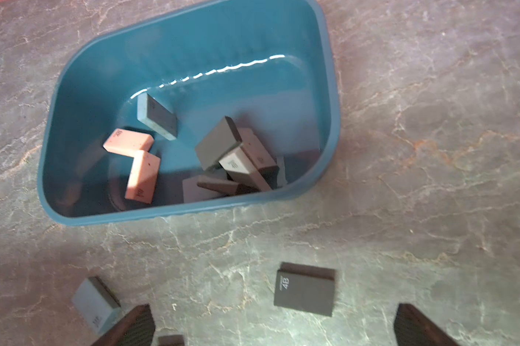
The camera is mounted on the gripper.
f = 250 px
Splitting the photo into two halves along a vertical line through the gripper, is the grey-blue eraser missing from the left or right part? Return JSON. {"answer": "right"}
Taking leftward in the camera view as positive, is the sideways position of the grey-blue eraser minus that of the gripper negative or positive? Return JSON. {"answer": "positive"}
